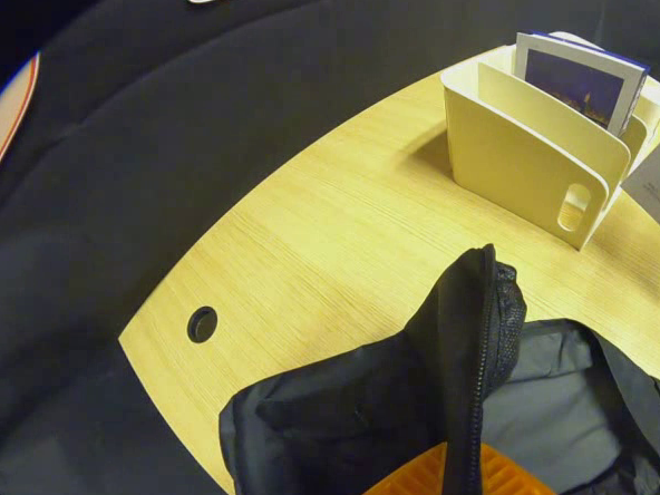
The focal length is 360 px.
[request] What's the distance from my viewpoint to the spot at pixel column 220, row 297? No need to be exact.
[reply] 19 inches, roughly.
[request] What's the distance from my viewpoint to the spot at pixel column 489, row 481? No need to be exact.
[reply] 3 inches, roughly.
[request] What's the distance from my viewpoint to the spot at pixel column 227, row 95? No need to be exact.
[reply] 17 inches, roughly.
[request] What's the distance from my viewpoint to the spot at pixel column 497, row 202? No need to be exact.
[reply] 17 inches, roughly.
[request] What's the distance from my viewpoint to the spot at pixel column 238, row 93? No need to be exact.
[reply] 18 inches, roughly.
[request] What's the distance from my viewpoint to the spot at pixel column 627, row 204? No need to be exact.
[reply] 15 inches, roughly.
